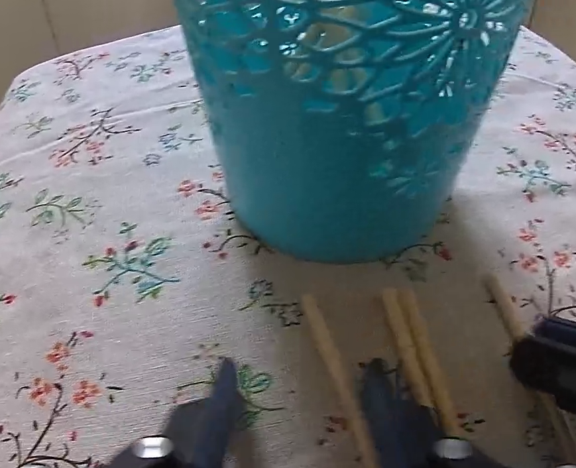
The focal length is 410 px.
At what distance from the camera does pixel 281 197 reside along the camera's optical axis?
0.436 feet

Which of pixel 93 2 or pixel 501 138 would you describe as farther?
pixel 93 2

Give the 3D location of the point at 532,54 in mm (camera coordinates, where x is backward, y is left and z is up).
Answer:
(-278, -205, 159)

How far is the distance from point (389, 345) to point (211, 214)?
93mm

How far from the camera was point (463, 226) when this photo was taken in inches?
6.35

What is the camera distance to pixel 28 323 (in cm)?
13.9

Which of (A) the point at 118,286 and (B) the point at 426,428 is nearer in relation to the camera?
(B) the point at 426,428

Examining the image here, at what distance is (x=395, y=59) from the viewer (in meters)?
0.086

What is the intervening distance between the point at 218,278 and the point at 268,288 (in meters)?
0.020

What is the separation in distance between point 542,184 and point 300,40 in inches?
6.08

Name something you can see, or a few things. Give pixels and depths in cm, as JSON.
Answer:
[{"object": "teal cut-out holder", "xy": [354, 56], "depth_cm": 8.6}]

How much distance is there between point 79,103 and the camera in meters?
0.240

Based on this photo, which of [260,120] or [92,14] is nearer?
[260,120]

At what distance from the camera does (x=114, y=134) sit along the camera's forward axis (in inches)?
8.46

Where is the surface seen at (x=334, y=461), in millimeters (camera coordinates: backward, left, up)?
(-107, -14, -67)

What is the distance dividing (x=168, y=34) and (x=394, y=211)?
0.892ft

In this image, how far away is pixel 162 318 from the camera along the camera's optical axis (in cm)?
14.2

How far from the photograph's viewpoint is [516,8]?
8.1cm
